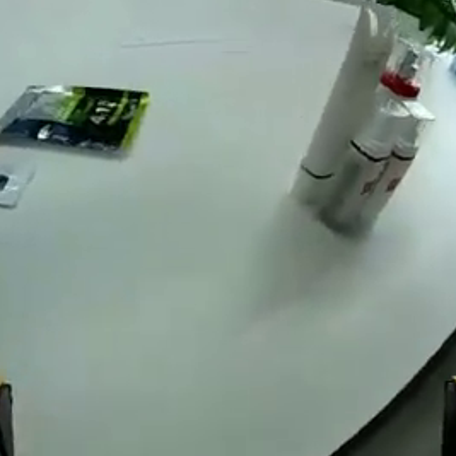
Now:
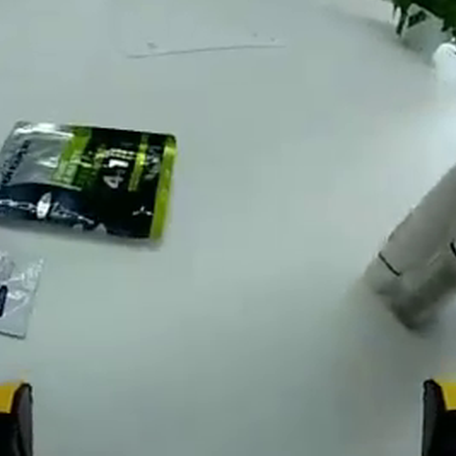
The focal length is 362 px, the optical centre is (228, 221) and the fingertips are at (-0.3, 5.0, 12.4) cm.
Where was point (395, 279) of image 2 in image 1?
[316, 183]
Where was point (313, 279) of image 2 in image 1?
[247, 188]
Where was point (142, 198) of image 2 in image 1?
[117, 129]
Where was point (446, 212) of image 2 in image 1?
[346, 116]
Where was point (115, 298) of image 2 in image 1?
[88, 185]
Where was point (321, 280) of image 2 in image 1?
[257, 192]
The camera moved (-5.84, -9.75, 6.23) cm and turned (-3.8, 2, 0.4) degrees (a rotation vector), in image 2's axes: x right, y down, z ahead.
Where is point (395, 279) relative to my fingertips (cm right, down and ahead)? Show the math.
In image 1: (316, 183)
Lens distortion: noticeable, but triangulation still works here
Corrected for the turn = (316, 183) rotated by (3.8, -2, -0.4) degrees = (303, 158)
Disparity in y = 158 - 279 = -121 px
Pixels from centre = 158 - 221 = -63 px
Depth = (focal length * move down - pixels from centre * move ahead) / disparity = (362 * (-9.75) - (-63) * 6.23) / (-121) = (-3529.5 - (-392.49)) / (-121) = -3137.01 / (-121) = 25.9 cm
Right of the camera ≈ 13.0 cm
Down from the camera ≈ 4.5 cm
From the fingertips = (right, down, depth) - fingertips = (13.0, 4.5, 25.9) - (-0.3, 5.0, 12.4) = (13.3, -0.5, 13.5) cm
Between the fingers? no
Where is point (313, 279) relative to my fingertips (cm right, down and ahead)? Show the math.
In image 1: (247, 188)
Lens distortion: small
Corrected for the turn = (247, 188) rotated by (3.8, -2, -0.4) degrees = (234, 164)
Disparity in y = 164 - 279 = -115 px
Pixels from centre = 164 - 221 = -57 px
Depth = (focal length * move down - pixels from centre * move ahead) / disparity = (362 * (-9.75) - (-57) * 6.23) / (-115) = (-3529.5 - (-355.11)) / (-115) = -3174.39 / (-115) = 27.6 cm
Right of the camera ≈ 6.6 cm
Down from the camera ≈ 4.6 cm
From the fingertips = (right, down, depth) - fingertips = (6.6, 4.6, 27.6) - (-0.3, 5.0, 12.4) = (6.9, -0.4, 15.2) cm
Between the fingers? no
